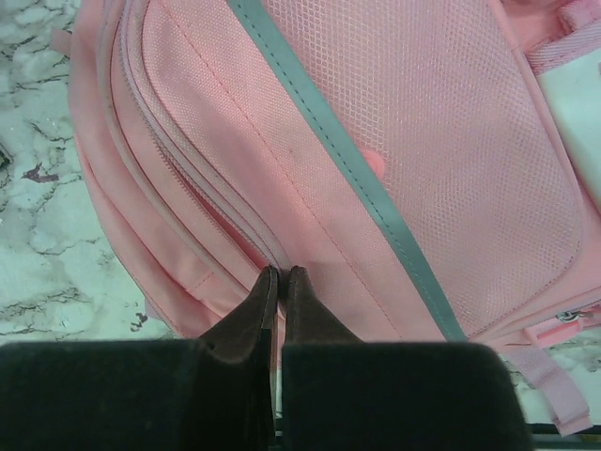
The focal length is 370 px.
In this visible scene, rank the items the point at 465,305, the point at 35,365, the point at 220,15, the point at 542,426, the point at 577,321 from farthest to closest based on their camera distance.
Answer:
the point at 542,426 > the point at 577,321 > the point at 465,305 > the point at 220,15 > the point at 35,365

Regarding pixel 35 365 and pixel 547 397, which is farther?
pixel 547 397

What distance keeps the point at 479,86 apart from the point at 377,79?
0.140 feet

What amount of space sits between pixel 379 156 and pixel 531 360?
240 mm

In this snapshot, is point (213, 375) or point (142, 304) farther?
point (142, 304)

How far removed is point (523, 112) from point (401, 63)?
0.186ft

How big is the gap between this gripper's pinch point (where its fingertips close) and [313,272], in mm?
10

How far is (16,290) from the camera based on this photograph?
0.297m

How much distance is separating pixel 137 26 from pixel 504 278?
0.187m

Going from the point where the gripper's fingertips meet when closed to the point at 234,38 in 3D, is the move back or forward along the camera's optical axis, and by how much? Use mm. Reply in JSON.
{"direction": "back", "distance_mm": 21}

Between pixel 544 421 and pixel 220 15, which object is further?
pixel 544 421

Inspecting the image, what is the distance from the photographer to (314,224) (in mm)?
147

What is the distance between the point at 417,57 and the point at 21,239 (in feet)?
1.027

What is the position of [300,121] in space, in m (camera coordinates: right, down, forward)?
(-0.001, -0.040, 0.137)

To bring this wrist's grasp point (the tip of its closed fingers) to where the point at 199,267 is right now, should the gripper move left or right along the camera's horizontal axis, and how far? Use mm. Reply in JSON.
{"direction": "left", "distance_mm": 52}

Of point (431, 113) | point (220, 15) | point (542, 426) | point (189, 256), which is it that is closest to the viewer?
point (220, 15)

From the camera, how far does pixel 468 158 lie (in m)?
0.154

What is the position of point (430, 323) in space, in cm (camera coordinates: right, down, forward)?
(5.9, 4.4, 17.0)

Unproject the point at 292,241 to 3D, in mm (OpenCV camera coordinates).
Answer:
(-4, 5, 144)

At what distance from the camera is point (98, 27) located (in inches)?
6.38

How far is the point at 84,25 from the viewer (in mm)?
168

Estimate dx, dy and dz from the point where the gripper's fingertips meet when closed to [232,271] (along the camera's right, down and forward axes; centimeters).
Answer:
(-3.0, 0.2, 3.8)

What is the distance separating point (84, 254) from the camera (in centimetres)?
28.7

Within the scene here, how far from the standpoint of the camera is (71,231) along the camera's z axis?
0.930ft

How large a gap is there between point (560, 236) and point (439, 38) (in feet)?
0.352

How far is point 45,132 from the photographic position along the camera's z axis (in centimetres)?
26.7

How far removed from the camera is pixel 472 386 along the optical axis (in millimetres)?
30
